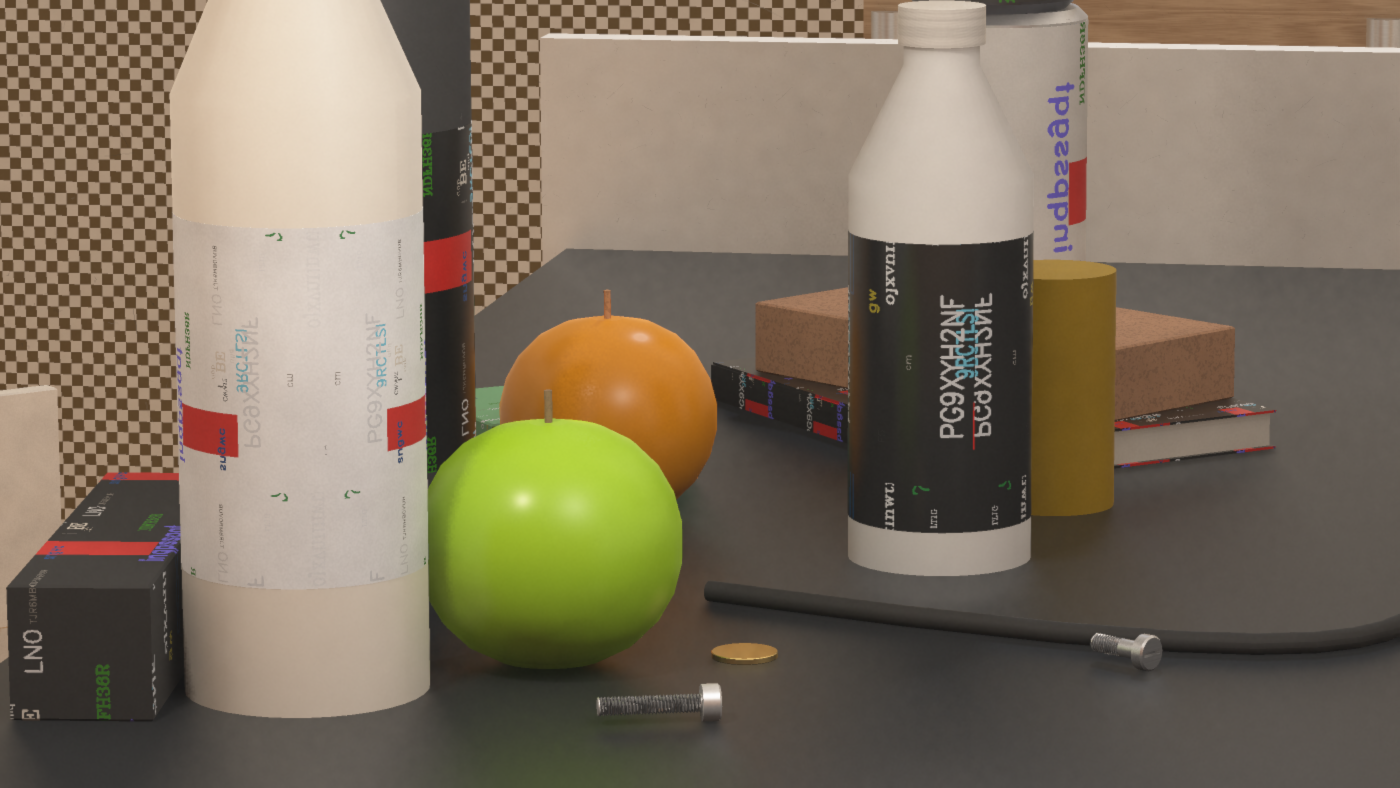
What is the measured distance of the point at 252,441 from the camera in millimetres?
1429

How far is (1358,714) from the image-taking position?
56.76 inches

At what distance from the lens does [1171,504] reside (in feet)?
5.706

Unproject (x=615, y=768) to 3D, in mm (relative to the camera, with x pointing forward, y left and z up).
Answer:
(1385, 25, -109)

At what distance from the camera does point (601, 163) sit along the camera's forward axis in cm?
231.8

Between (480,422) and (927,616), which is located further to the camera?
(480,422)

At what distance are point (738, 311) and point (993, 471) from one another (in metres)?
0.535

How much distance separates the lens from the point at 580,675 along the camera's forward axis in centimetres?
149.3

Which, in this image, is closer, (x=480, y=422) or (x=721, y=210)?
(x=480, y=422)

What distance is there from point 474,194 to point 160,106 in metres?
0.289

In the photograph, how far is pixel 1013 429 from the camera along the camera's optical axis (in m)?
1.628

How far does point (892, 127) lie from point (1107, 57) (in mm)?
664

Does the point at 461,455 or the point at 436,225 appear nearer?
the point at 461,455

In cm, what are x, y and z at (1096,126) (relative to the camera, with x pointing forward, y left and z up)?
(227.0, -18.9, 12.7)

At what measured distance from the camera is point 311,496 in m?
1.431

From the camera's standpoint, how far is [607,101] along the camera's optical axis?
231.2cm

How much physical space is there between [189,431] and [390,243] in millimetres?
85

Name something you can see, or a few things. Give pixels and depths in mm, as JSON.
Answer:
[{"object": "box", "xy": [101, 608], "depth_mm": 1433}, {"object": "bolt", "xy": [1135, 650], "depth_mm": 1491}]
